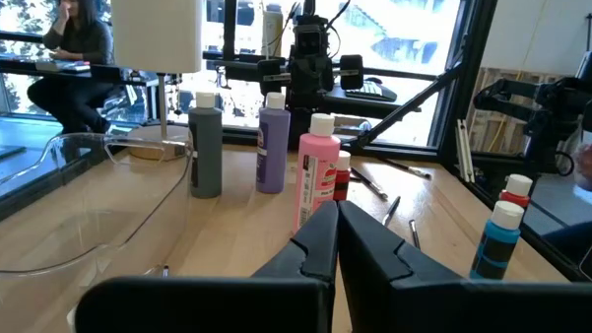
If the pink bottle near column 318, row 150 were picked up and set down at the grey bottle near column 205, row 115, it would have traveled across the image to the left.
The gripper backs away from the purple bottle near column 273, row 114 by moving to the right.
